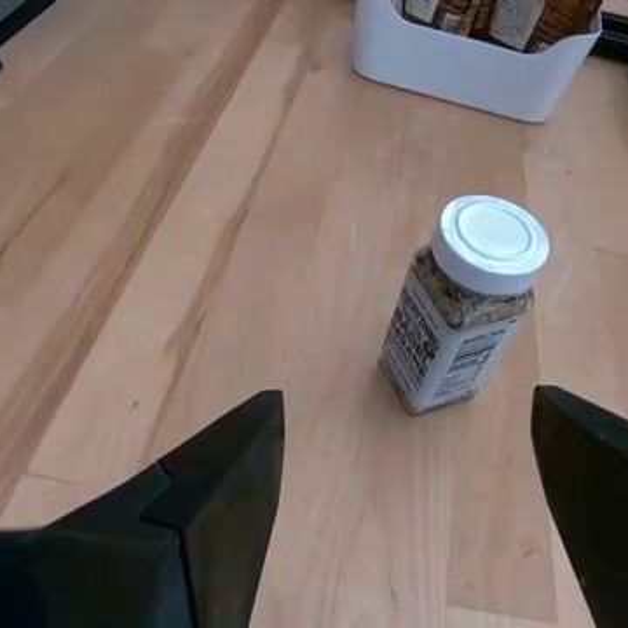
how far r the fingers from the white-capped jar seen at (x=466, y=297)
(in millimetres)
~123 millimetres
